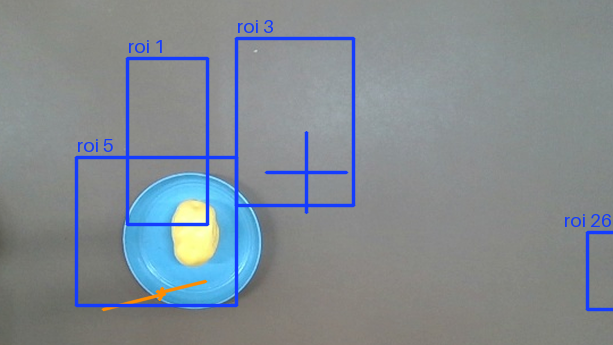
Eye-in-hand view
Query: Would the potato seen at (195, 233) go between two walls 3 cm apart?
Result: no
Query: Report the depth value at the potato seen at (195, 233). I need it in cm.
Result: approximately 59.1 cm
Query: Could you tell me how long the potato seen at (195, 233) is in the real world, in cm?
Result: approximately 9.1 cm
